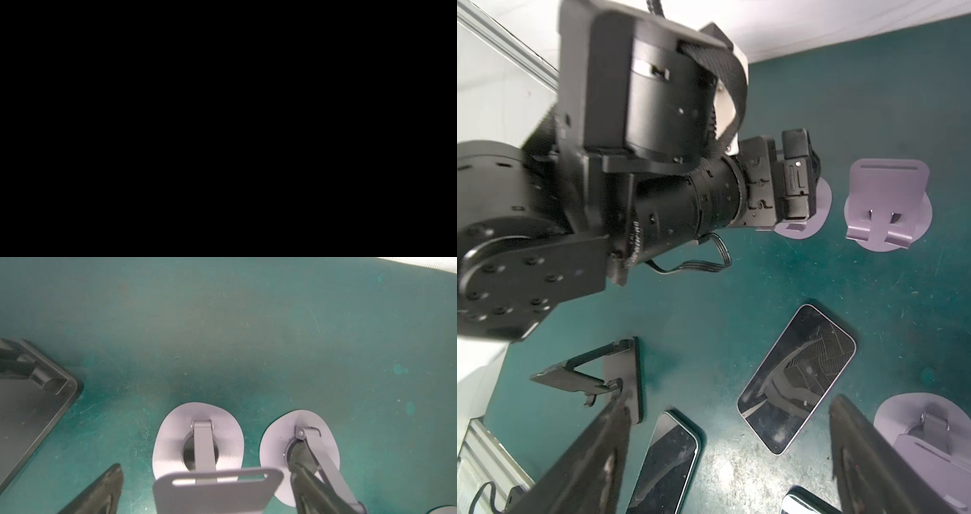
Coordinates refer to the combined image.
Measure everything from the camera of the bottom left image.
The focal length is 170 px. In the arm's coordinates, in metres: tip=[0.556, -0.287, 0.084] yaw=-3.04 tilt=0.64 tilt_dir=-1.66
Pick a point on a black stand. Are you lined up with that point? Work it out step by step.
Black stand: pixel (13, 420)
Going straight down, the gripper lands at: (196, 456)
Gap right in the image ≈ -0.144 m
Gap up in the image ≈ 0.025 m
Image right, in the arm's axes = (cos(yaw), sin(yaw)) = (cos(-3.04), sin(-3.04)) = (-0.995, -0.101)
Image up, in the arm's axes = (-sin(yaw), cos(yaw)) = (0.101, -0.995)
Move = gap right · image right + gap up · image up = -0.144 · (-0.995, -0.101) + 0.025 · (0.101, -0.995) = (0.146, -0.010) m
Goal = tip + move = (0.556, -0.287) + (0.146, -0.010) = (0.702, -0.297) m
Distance to move = √(0.146² + (-0.010)²) = 0.146 m
Lined up (within 0.02 m)? 0.146 ≥ 0.02, so no
